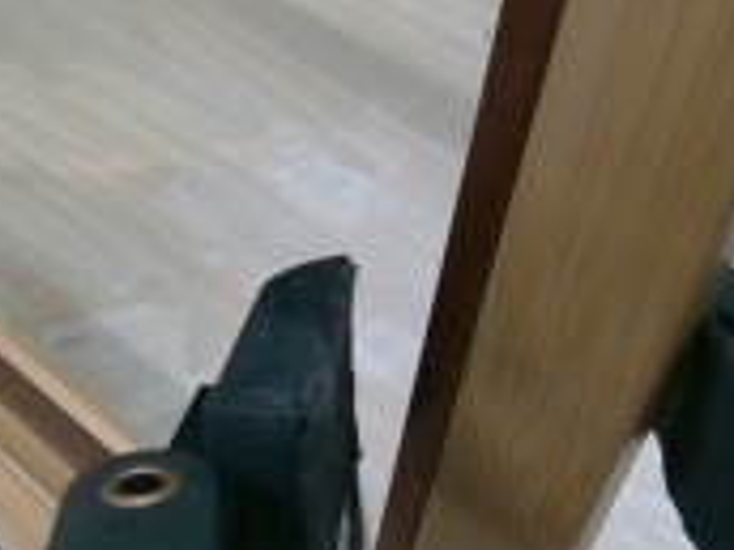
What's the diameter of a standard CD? A standard CD is 12 cm across.
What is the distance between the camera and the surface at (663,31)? Approx. 2.4 in.
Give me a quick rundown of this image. A close, blurry view of dark gripper fingers on either side of a light wooden piece with a dark brown edge, above a pale streaky surface.
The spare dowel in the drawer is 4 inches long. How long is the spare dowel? 4 inches
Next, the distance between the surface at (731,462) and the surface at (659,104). Approx. 1.3 in.
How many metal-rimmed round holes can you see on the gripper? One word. One
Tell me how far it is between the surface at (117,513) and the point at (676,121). Approx. 1.9 in.
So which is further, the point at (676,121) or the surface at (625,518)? The surface at (625,518).
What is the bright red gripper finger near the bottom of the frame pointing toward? The gripper finger there is dark green or black, not bright red.
